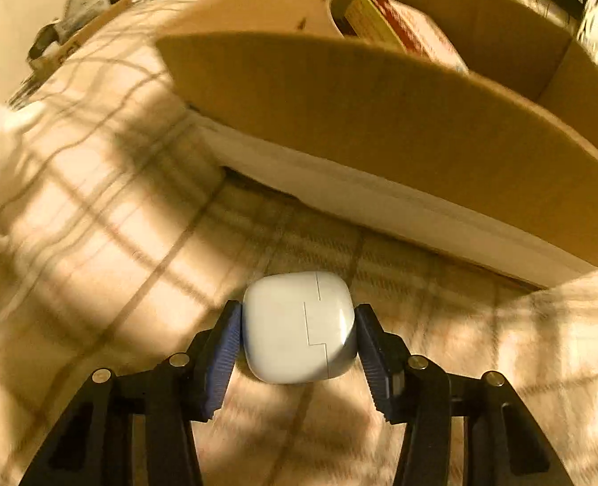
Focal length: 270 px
1. How far apart, point to point, are the white case at (299, 326) and the spot at (141, 43) (centimeters)?
24.5 cm
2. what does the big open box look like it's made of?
it looks like it's made of cardboard.
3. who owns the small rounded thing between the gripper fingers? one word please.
unknown
4. Estimate how far from the lens the white case at (299, 326) is. [centimeters]
10.2 cm
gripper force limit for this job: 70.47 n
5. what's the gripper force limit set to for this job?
the gripper force limit is 70.47 n.
6. Judging from the image, how far is the spot at (288, 3) from the spot at (245, 239) (centimeters)?
15.9 cm
7. Compute the norm of the vector from the spot at (369, 181) to the spot at (329, 194). [centimeters]
2.3 cm
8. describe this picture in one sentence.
a black two-fingered gripper is around a small white rounded case on plaid fabric, with an open cardboard box just behind it.
